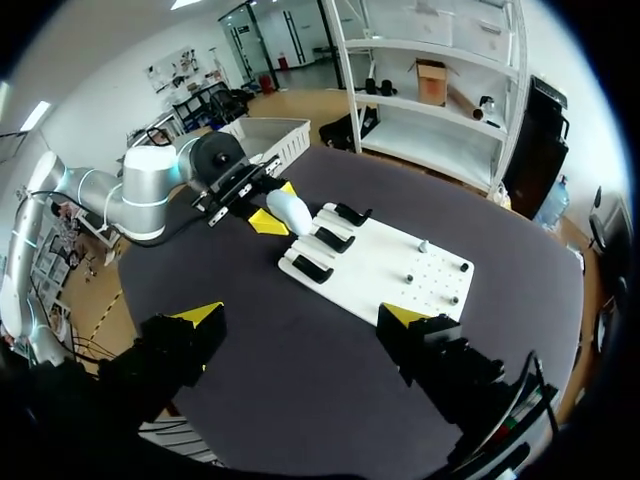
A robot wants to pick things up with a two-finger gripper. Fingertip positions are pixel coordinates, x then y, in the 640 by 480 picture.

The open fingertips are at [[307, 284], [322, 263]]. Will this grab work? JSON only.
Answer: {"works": true}

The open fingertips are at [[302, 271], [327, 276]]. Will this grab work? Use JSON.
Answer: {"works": false, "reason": "too_narrow"}

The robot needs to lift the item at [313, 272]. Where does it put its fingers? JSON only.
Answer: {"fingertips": [[306, 284], [322, 263]]}

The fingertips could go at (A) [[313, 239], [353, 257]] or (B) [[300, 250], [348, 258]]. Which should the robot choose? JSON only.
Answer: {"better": "A", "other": "finger_hits_object"}

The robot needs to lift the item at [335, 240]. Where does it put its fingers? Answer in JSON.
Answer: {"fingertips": [[328, 254], [342, 235]]}

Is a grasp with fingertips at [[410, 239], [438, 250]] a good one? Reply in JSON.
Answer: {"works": true}

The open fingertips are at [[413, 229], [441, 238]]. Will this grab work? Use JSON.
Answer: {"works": false, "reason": "misses"}

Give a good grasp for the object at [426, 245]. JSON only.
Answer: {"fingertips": [[414, 242], [433, 251]]}

